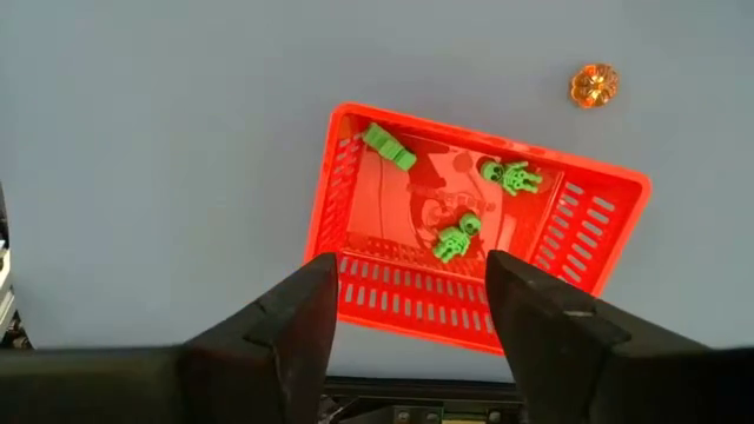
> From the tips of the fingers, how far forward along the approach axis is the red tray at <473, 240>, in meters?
0.124 m
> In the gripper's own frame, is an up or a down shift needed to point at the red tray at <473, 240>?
Down
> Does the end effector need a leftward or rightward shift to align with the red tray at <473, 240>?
Right
